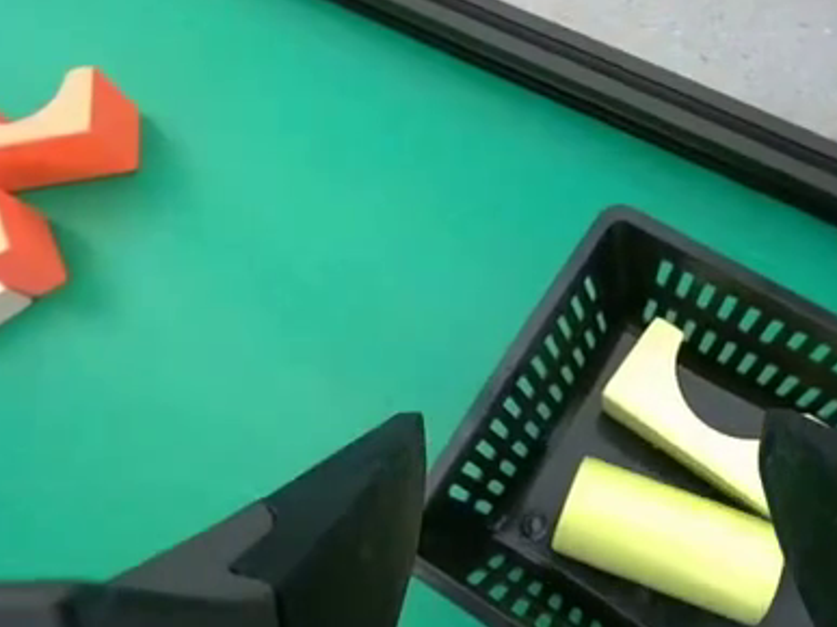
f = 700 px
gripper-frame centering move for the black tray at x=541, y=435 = left 0.004 meters, then down 0.057 meters
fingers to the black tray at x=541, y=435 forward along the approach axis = 0.101 meters
